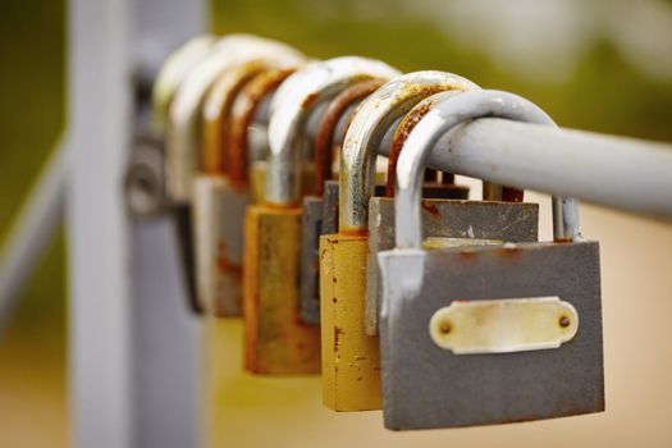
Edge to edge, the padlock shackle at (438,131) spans four centimetres.
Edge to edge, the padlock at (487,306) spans five centimetres.
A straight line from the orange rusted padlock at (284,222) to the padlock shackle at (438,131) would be ten centimetres long.
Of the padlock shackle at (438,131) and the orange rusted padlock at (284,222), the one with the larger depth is the orange rusted padlock.
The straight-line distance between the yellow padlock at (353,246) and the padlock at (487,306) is four centimetres.
